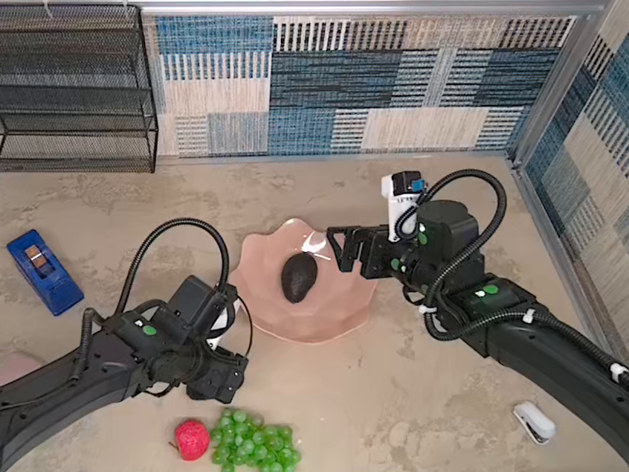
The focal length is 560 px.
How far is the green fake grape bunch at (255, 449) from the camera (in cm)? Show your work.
Physical span: about 13.1 cm
Opposite edges: (211, 438), (299, 460)
Span in the image = sqrt((299 - 211)^2 + (460 - 438)^2) = 91 px
Distance = focal length * physical span / span in the image = 560 * 13.1 / 91 = 80.6 cm
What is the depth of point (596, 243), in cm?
103.5
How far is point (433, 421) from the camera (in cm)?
87.5
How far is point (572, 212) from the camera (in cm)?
110.2
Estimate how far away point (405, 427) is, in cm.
87.1
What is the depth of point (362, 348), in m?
0.95
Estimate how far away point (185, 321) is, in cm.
65.7
